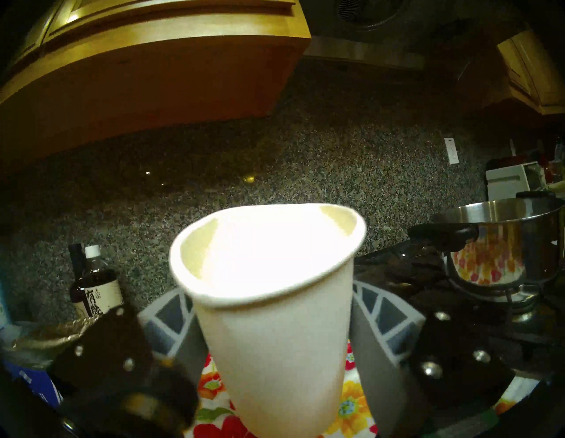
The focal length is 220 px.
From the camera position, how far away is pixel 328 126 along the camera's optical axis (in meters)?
0.625

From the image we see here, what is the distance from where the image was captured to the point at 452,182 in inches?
31.33

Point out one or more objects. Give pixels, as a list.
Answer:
- pot (503, 244)

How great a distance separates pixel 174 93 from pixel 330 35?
471 mm

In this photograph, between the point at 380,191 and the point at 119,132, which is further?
the point at 380,191

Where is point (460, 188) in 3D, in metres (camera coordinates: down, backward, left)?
(-0.135, -0.814, -0.760)

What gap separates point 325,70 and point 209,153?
0.450 meters

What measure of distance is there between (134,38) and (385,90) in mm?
767

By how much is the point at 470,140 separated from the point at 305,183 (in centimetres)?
89.5

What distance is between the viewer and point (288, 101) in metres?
0.590

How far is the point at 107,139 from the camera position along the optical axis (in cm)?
45.4

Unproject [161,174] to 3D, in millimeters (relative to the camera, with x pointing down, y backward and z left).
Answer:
(-109, -492, 290)

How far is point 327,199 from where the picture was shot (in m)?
0.619

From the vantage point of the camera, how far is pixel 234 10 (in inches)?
10.78

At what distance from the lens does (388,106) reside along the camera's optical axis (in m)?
0.700

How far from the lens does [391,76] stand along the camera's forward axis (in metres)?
0.705

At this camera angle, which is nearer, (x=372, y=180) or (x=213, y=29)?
(x=213, y=29)

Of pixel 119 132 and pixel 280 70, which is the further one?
pixel 119 132
